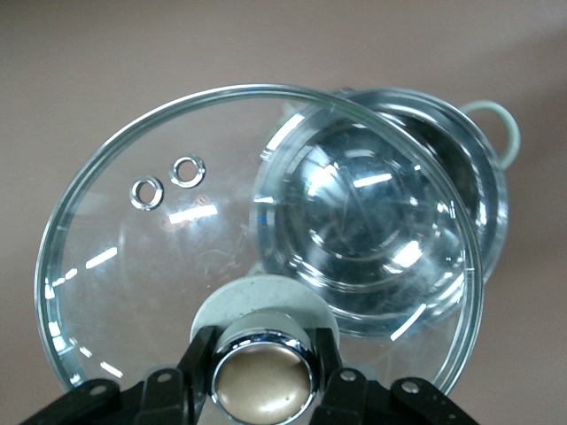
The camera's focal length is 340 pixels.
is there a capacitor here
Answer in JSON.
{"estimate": false}
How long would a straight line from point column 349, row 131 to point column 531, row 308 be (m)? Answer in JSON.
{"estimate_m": 0.449}
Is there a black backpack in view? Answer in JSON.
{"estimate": false}
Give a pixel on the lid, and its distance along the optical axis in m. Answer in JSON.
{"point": [116, 266], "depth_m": 0.206}
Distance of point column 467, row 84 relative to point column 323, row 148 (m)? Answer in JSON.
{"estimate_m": 0.323}
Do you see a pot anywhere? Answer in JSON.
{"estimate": true}
